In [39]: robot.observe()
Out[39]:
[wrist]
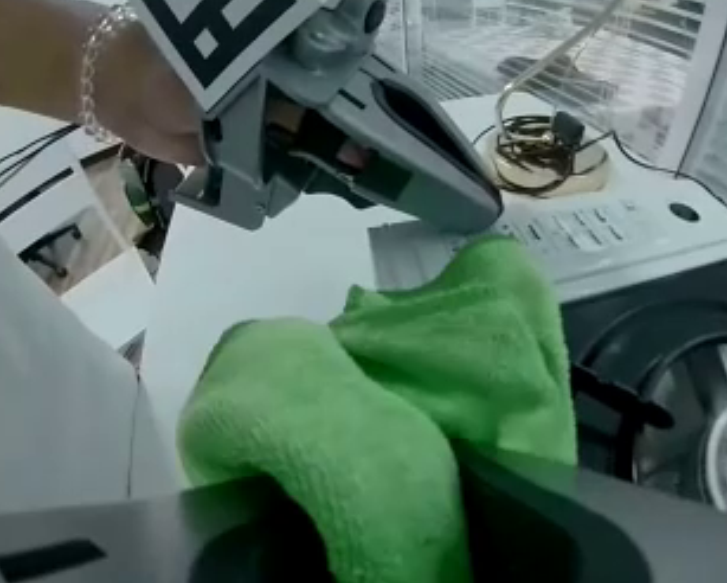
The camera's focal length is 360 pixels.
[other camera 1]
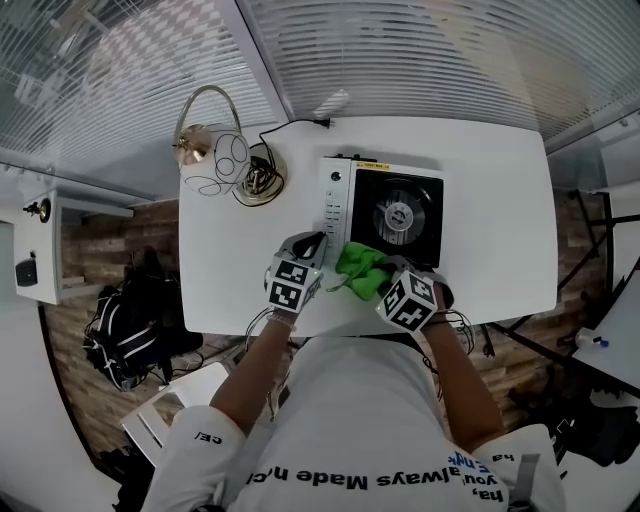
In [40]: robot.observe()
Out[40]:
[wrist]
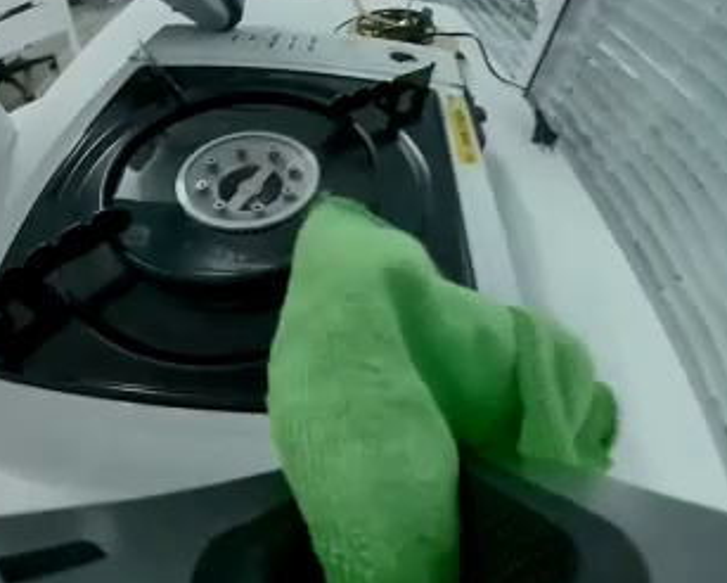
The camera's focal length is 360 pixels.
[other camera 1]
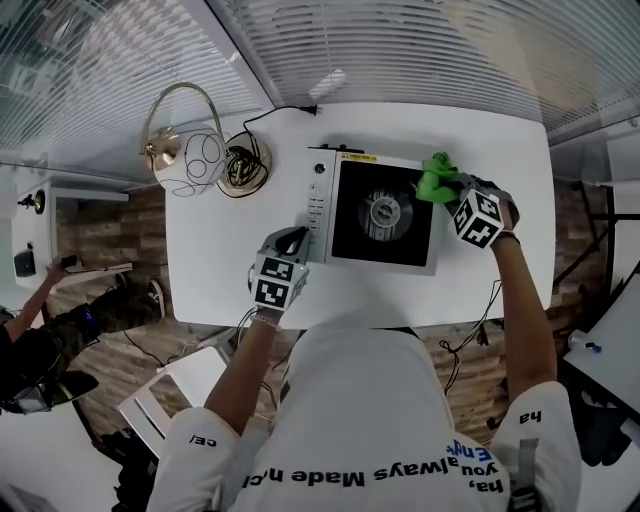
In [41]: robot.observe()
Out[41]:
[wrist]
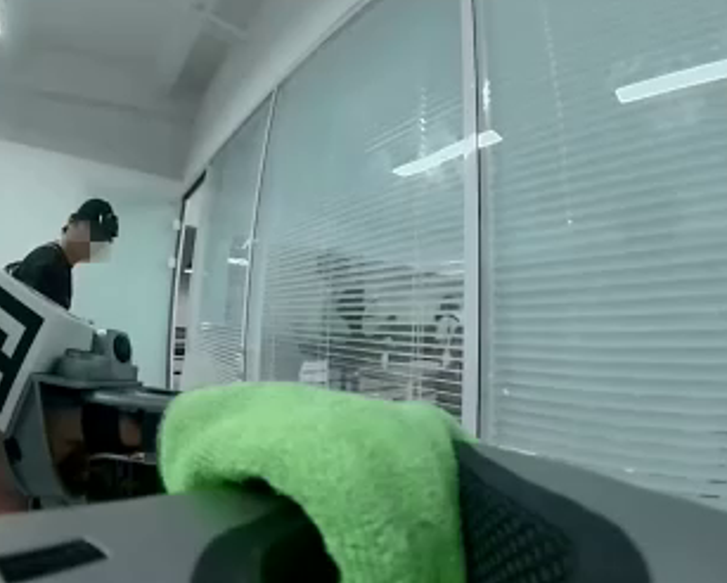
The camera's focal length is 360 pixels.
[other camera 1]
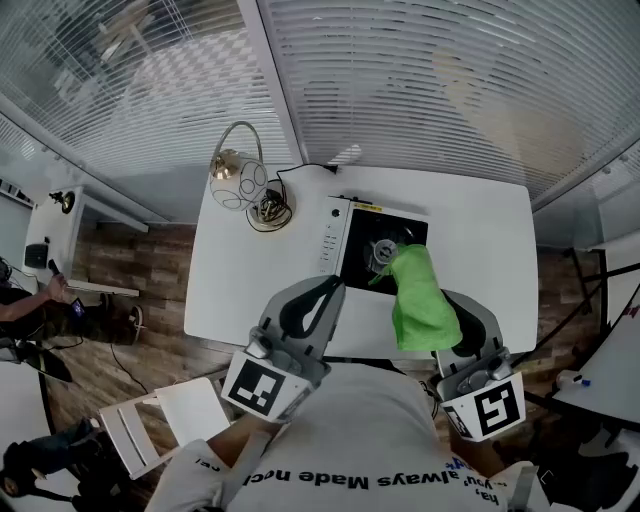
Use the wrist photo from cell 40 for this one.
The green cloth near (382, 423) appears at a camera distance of 8.0 centimeters.
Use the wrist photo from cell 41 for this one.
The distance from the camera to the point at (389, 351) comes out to 80.5 centimeters.
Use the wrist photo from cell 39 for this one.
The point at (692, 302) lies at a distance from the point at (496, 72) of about 80.4 centimeters.
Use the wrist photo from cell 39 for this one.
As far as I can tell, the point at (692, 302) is 13.4 centimeters from the camera.
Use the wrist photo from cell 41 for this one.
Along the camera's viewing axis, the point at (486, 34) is 63.3 centimeters out.
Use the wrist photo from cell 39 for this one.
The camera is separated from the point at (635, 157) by 37.5 centimeters.
